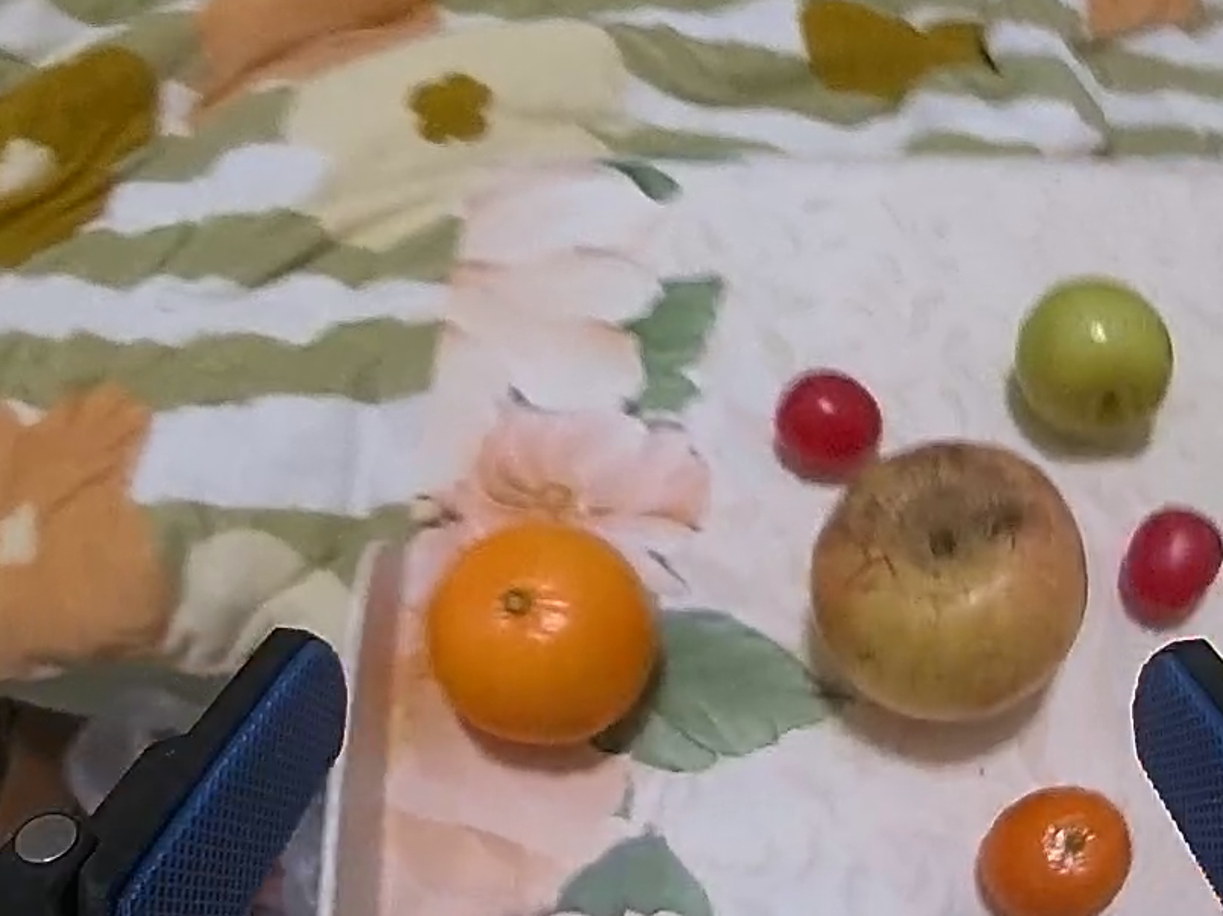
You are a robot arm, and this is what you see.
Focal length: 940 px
After mirroring the image left-to-right, is the yellowish apple on the right or left side?
Answer:
left
To fill a windowsill from end to end, which would you need a greater number of, the tangerine at <1055, 856> or the yellowish apple?
Answer:
the tangerine
True or false: the tangerine at <1055, 856> is not smaller than the yellowish apple in real life?
Answer:
false
